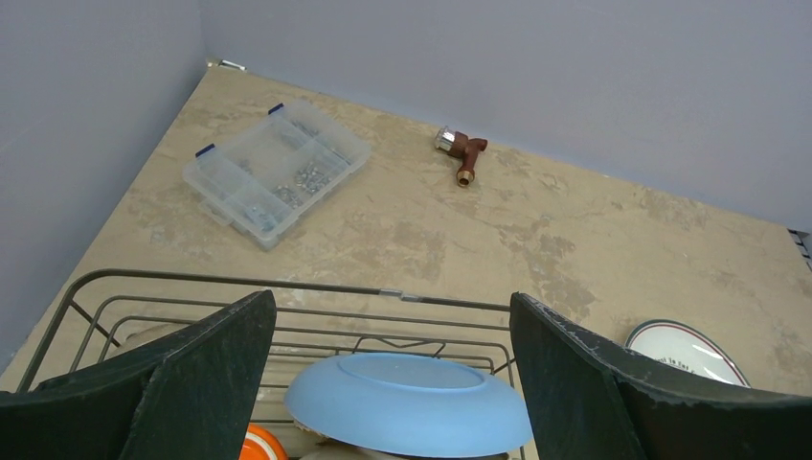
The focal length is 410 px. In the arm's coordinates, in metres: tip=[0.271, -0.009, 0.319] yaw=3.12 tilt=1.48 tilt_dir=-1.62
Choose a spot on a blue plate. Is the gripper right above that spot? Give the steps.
Blue plate: pixel (404, 404)
Spot straight below the gripper: (338, 405)
Gap right in the picture ≈ 0.040 m
Gap up in the picture ≈ -0.001 m
Picture right, in the arm's axes = (cos(yaw), sin(yaw)) = (cos(3.12), sin(3.12)) = (-1.000, 0.022)
Picture up, in the arm's axes = (-sin(yaw), cos(yaw)) = (-0.022, -1.000)
Move = gap right × picture right + gap up × picture up = 0.040 × (-1.000, 0.022) + (-0.001) × (-0.022, -1.000) = (-0.040, 0.002) m
New position = tip + move = (0.271, -0.009) + (-0.040, 0.002) = (0.231, -0.007) m
Length of the move = √((-0.040)² + 0.002²) = 0.040 m
Lined up (within 0.02 m)? 0.040 ≥ 0.02, so no
